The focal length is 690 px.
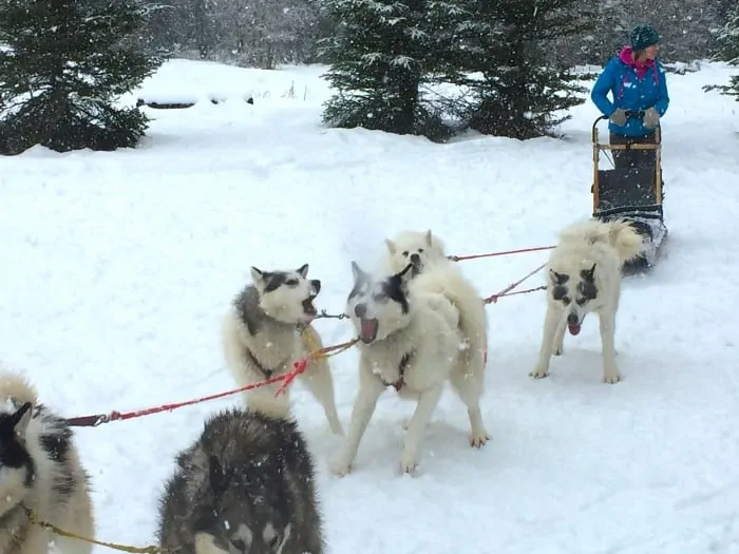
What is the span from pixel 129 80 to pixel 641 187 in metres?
8.66

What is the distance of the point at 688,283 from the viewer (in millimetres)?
7145

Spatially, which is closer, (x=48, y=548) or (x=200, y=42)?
(x=48, y=548)

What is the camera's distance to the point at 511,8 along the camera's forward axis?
1294cm

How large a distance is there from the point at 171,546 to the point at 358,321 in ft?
5.53

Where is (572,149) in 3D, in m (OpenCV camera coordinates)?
(3.64, -2.29, 12.32)

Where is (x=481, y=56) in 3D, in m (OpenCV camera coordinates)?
(2.16, -4.25, 13.23)

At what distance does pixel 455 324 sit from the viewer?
14.2 ft

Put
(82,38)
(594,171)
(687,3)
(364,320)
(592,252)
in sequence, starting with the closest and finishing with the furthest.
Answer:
(364,320) < (592,252) < (594,171) < (82,38) < (687,3)

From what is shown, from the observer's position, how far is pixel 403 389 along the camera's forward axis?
413cm

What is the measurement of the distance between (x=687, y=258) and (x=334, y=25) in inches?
348

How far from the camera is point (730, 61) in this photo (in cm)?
1206

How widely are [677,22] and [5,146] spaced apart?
25.2m

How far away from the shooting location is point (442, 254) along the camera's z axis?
5785 mm

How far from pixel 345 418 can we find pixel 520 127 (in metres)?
10.1

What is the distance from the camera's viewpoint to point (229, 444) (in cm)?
271

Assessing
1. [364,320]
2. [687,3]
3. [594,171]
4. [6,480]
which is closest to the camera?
[6,480]

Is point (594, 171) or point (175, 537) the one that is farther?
point (594, 171)

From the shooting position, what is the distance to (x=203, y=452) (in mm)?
2766

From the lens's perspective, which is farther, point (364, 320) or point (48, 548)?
point (364, 320)

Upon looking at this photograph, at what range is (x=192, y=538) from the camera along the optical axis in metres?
2.49

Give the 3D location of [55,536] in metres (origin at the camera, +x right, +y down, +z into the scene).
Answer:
(-1.24, 1.03, 2.71)

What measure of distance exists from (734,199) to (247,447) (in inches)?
368
